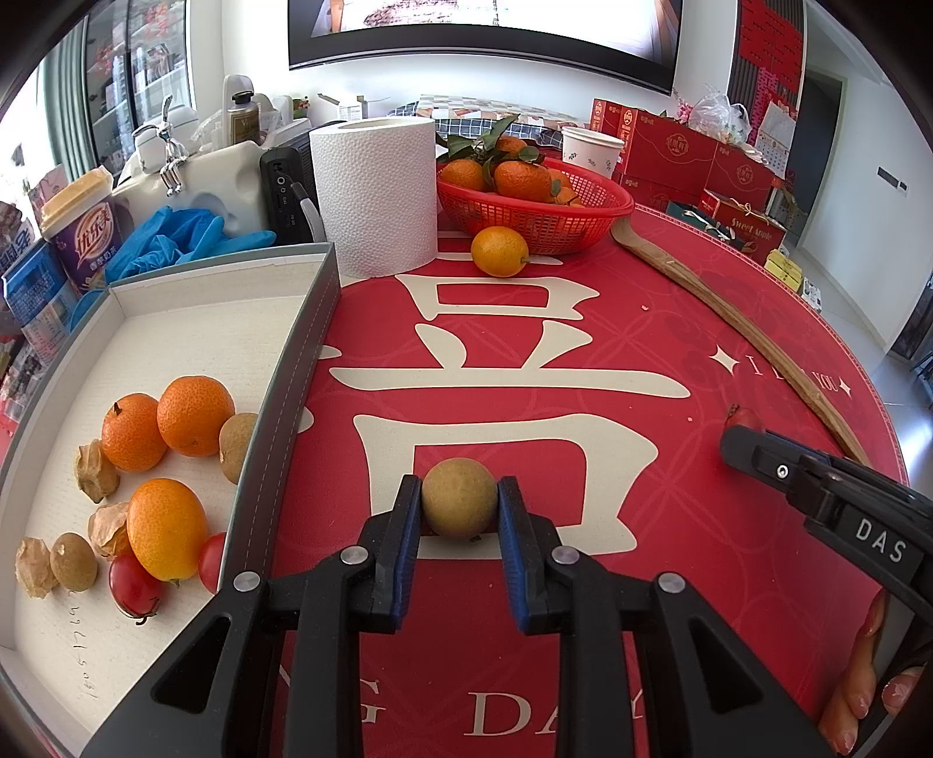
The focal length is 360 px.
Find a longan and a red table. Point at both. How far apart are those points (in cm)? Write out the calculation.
Longan: at (459, 497), depth ≈ 10.3 cm
Red table: at (583, 327), depth ≈ 19.6 cm
Difference across the image ≈ 10.1 cm
Depth difference = 19.6 - 10.3 = 9.3 cm
Distance = √(difference across the image² + depth difference²) = √(10.1² + 9.3²) = 13.7 cm
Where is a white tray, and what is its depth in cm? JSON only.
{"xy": [193, 327], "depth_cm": 18.5}
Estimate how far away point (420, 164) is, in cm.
17.7
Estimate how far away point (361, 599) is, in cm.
6.8
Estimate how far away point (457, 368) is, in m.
0.170
